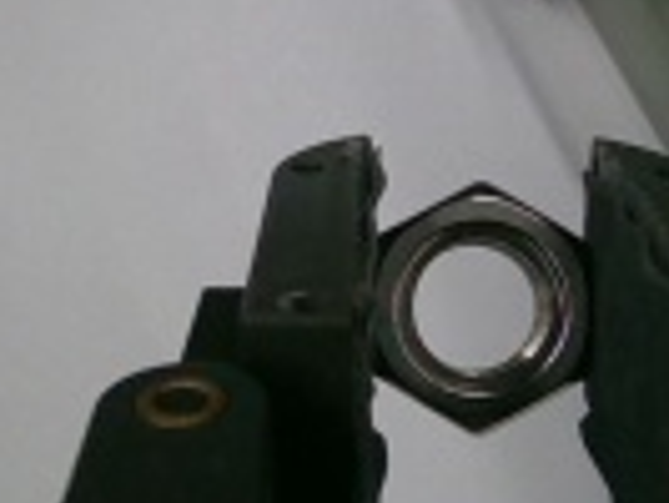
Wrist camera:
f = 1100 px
the spot at (123,369) camera depth: 20.0 centimetres
the spot at (12,500) distance from viewpoint: 19.5 centimetres
spatial distance the spot at (123,369) to the spot at (289,138): 5.2 centimetres
camera range to the spot at (62,233): 20.7 centimetres
camera-to-spot at (525,148) distance: 20.5 centimetres
real distance the spot at (12,500) to the spot at (178,47): 8.9 centimetres
